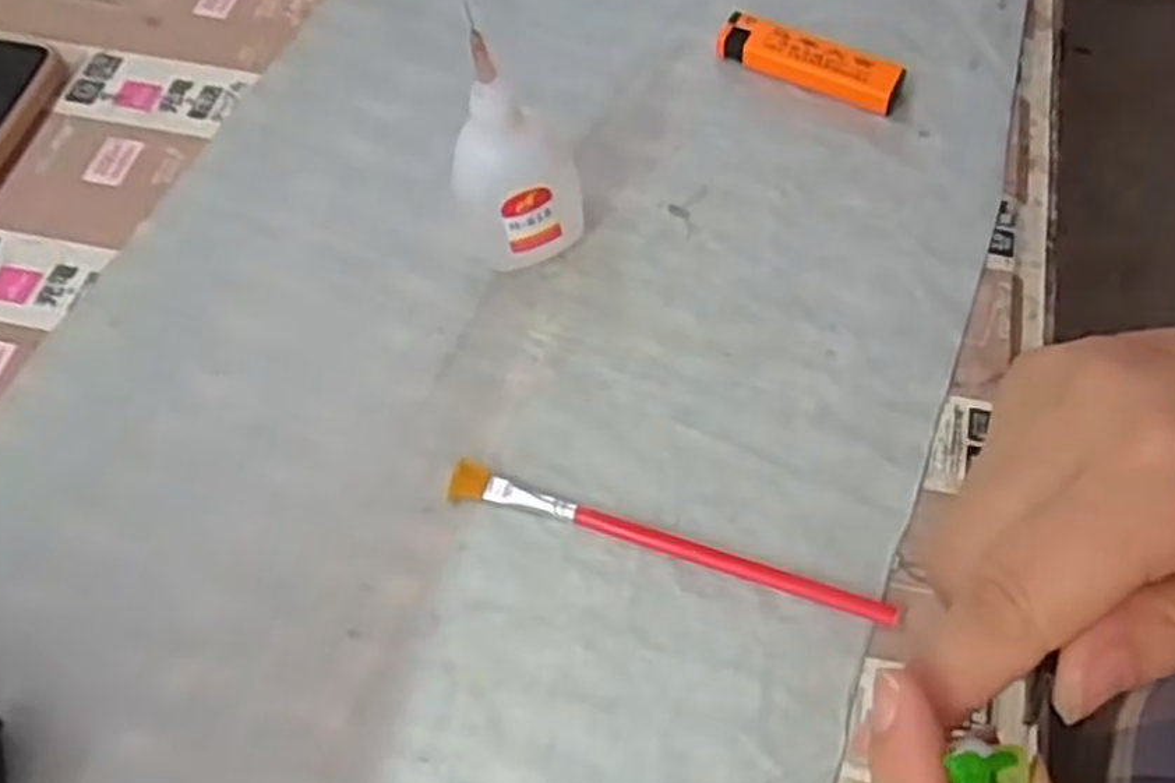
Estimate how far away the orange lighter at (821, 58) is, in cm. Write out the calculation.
Edge pixels: (718, 32), (899, 95)
Physical span across the line of sight ≈ 8.3 cm
Span in the image = √((899 − 718)² + (95 − 32)²) = 192 px
Focal length ≈ 1030 px
Depth = focal length × physical span / span in the image = 1030 × 8.3 / 192 = 44.5 cm
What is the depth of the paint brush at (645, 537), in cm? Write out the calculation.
Edge pixels: (451, 476), (897, 608)
Physical span across the line of sight ≈ 15.1 cm
Span in the image = √((897 − 451)² + (608 − 476)²) = 465 px
Depth = focal length × physical span / span in the image = 1030 × 15.1 / 465 = 33.4 cm
